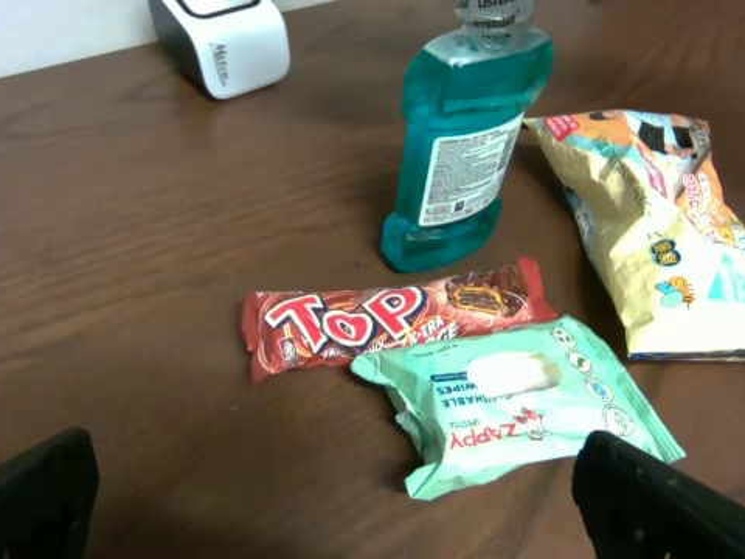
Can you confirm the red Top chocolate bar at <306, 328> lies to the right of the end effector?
no
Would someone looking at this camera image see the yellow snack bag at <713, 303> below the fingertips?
no
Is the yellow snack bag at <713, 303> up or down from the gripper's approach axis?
down
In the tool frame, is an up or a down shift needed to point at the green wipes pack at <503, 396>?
down
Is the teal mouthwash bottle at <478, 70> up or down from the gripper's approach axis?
up
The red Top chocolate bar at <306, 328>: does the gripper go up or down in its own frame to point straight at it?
down
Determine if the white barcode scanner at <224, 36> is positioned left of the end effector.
yes
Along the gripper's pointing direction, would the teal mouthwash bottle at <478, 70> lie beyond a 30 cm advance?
no
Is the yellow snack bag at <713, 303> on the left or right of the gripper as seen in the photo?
right
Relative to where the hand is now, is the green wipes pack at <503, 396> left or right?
right
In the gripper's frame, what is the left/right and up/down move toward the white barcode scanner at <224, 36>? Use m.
left 0.089 m, up 0.071 m
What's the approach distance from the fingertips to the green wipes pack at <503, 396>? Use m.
0.102 m
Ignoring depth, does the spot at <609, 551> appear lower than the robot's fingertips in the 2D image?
yes
